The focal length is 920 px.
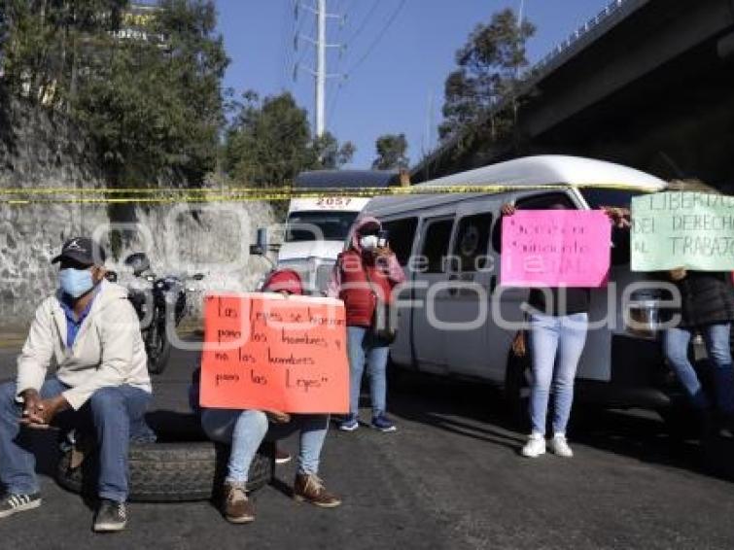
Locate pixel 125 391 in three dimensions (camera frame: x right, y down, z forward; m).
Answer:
(-1.27, 0.61, 4.82)

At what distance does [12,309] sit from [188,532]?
52.4ft

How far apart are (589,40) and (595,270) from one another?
2110 centimetres

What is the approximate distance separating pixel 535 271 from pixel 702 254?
3.80 feet

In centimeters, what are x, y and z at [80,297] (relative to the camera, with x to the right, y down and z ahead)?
(-152, 12, 485)

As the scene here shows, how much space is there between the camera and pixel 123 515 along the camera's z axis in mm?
4515

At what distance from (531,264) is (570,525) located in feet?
7.98

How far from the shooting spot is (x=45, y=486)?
5312mm

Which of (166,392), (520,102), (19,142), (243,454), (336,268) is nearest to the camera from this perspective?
(243,454)

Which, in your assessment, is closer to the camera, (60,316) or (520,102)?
(60,316)

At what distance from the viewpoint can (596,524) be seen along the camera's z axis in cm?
481

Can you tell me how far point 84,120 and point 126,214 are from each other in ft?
11.7

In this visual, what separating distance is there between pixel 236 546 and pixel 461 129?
32.7 m

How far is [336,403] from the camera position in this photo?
5051 millimetres

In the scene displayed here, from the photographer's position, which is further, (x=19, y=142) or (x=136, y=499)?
(x=19, y=142)

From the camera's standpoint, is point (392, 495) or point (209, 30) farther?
point (209, 30)

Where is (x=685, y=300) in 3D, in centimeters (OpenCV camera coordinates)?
(222, 18, 638)

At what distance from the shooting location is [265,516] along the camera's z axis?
4832 millimetres

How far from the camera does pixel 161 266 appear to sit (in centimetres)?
2722

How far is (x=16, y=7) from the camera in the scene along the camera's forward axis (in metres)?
17.6

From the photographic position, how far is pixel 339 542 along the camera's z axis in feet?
14.5

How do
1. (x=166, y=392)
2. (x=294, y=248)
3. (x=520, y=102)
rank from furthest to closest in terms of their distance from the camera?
1. (x=520, y=102)
2. (x=294, y=248)
3. (x=166, y=392)

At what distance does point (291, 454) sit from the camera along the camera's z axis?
6.48m
